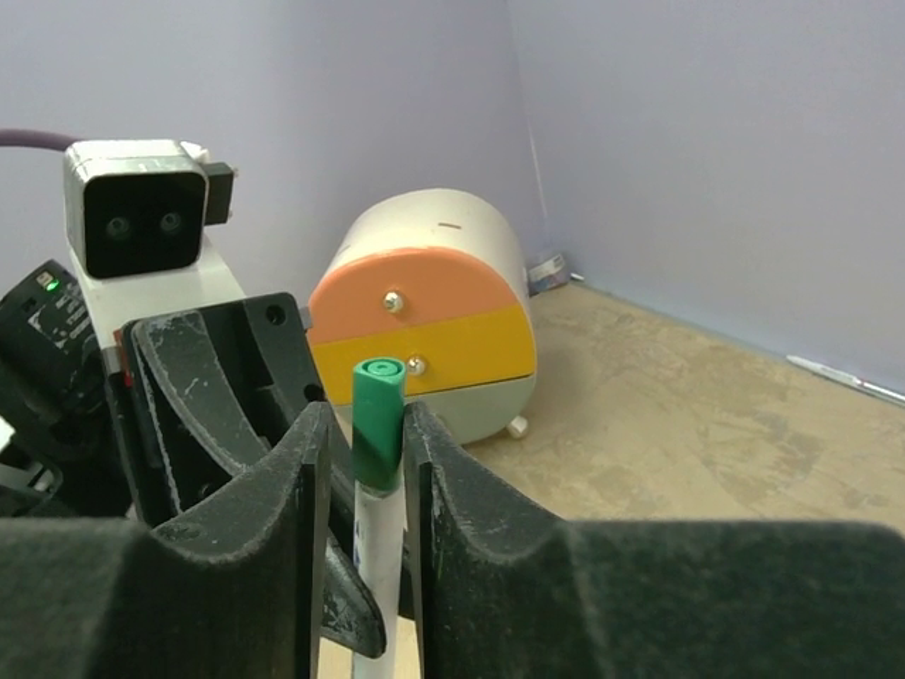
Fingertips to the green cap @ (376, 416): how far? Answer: approximately 14 millimeters
